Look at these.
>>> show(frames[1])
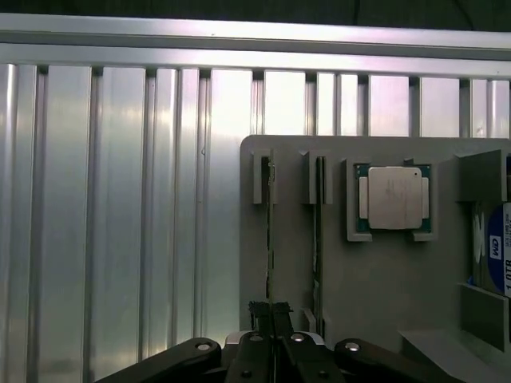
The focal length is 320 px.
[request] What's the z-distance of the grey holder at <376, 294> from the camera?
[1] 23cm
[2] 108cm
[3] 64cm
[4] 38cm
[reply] 1
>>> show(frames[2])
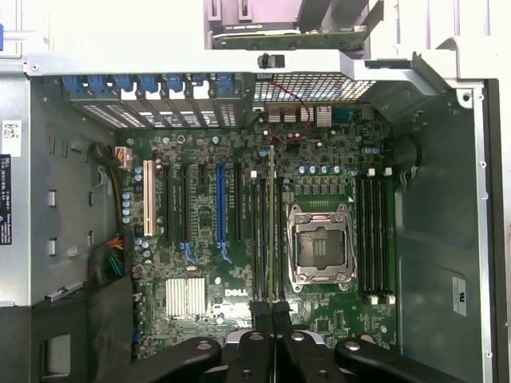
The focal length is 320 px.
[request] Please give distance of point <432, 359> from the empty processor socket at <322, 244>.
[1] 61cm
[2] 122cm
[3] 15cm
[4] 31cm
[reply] 3
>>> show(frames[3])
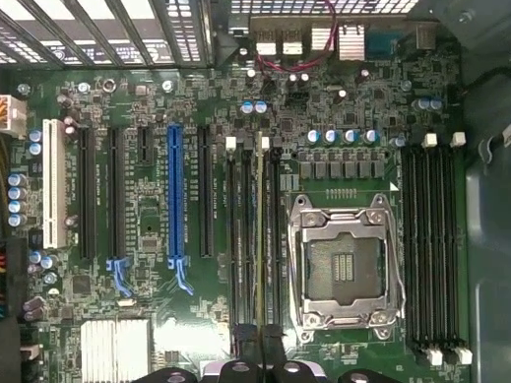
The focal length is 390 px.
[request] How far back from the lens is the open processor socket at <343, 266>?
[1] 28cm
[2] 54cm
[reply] 1
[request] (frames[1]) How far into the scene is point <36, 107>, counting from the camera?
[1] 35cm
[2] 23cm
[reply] 2
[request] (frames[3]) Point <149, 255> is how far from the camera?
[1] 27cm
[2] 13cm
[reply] 1
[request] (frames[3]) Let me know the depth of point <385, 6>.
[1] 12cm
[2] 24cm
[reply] 2
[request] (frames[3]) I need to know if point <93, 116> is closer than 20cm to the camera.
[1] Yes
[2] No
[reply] 2
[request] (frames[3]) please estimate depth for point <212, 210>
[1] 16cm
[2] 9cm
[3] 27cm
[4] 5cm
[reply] 3
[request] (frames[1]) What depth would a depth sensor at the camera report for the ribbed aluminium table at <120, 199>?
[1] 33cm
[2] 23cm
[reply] 2
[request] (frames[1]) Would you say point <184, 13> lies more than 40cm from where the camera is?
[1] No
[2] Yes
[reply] 2
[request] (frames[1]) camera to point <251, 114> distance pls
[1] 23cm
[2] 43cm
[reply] 1
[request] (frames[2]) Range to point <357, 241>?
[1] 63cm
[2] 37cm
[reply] 2
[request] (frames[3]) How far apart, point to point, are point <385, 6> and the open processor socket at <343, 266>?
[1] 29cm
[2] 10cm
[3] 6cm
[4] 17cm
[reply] 4
